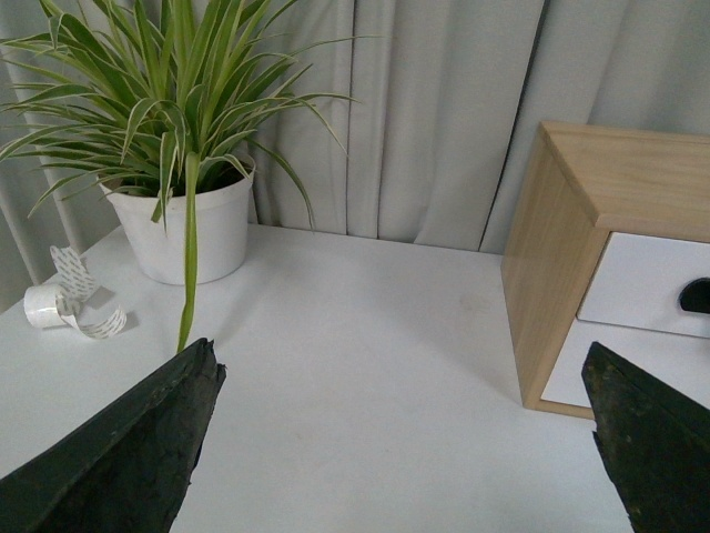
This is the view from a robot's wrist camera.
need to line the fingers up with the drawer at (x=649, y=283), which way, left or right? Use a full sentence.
Relative to the end effector, the drawer at (x=649, y=283) falls on the right.
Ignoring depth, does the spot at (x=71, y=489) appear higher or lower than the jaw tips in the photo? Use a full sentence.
The spot at (x=71, y=489) is lower in the photo.
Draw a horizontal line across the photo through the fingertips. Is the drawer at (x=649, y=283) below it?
No.
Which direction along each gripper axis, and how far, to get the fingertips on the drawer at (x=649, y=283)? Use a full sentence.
Using the gripper's own axes, the move from the fingertips to the drawer at (x=649, y=283) is 21.0 cm right, 10.0 cm down and 20.0 cm forward.
